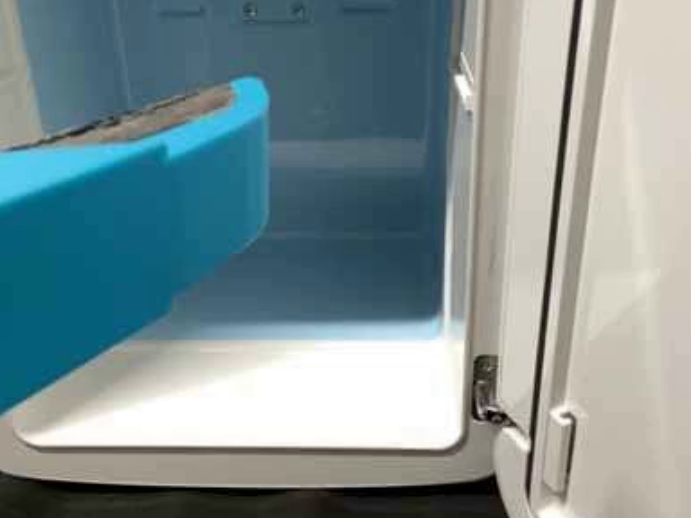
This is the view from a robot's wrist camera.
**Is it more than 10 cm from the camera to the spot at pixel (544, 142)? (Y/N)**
Y

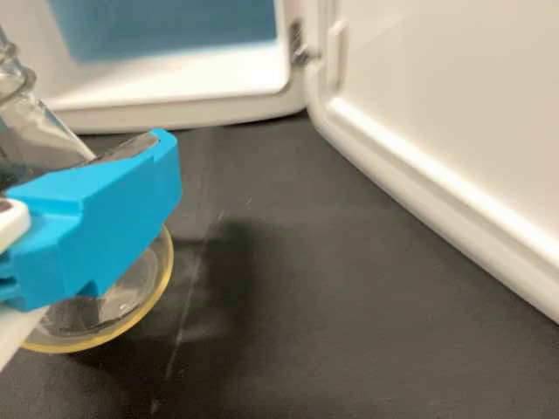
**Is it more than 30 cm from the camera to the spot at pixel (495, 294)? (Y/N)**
N

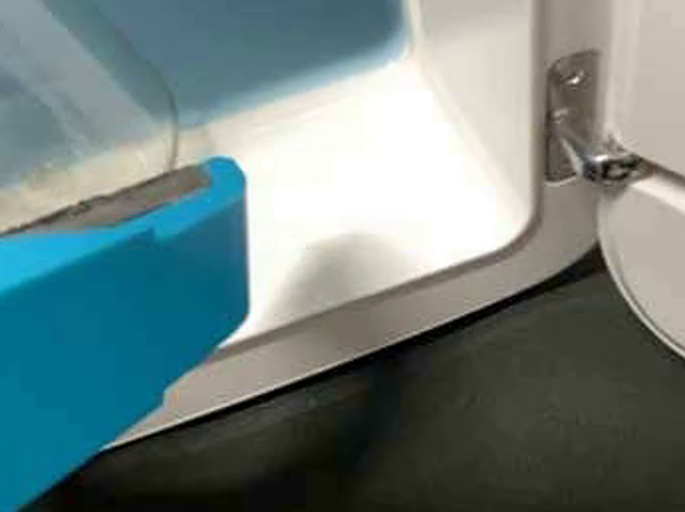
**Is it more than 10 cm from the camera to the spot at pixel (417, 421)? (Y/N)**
Y

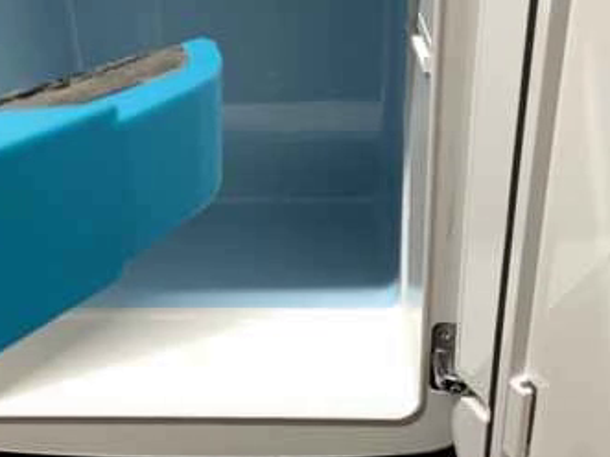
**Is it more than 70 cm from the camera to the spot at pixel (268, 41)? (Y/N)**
N

